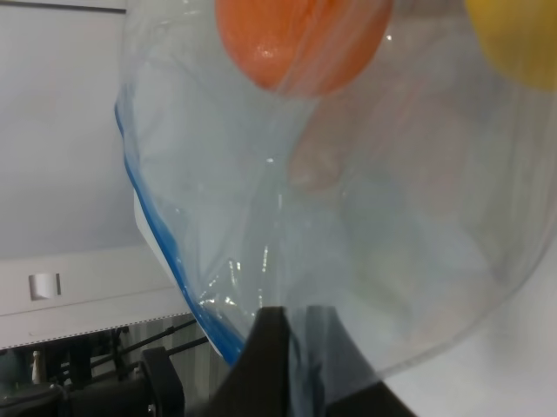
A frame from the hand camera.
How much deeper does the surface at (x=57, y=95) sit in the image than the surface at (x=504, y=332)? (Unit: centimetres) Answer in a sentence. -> From the camera, the surface at (x=57, y=95) is more distant than the surface at (x=504, y=332) by 60.3 centimeters.
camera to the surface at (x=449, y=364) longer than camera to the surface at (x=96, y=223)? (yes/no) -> No.
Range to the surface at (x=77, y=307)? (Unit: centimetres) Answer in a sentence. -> The z-distance from the camera to the surface at (x=77, y=307) is 155.1 centimeters.
